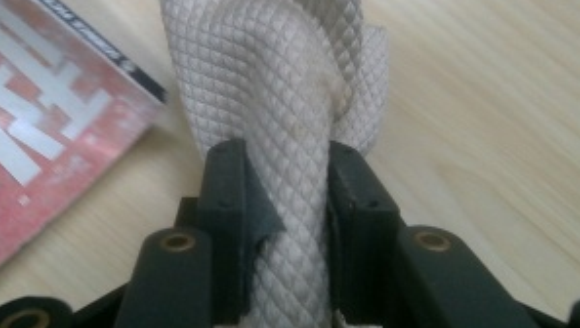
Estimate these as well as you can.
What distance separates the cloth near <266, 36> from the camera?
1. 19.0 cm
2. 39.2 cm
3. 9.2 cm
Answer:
3
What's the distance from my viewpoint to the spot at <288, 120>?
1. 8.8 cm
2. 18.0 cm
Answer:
1
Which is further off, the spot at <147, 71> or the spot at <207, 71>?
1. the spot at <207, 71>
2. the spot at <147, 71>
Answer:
2
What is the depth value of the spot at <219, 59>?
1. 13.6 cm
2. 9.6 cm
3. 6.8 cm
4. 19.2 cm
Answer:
2
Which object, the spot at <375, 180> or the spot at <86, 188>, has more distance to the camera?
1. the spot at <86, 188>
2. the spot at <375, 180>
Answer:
1
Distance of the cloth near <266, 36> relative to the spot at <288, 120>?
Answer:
2.0 cm
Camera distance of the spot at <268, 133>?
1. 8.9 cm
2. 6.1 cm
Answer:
1
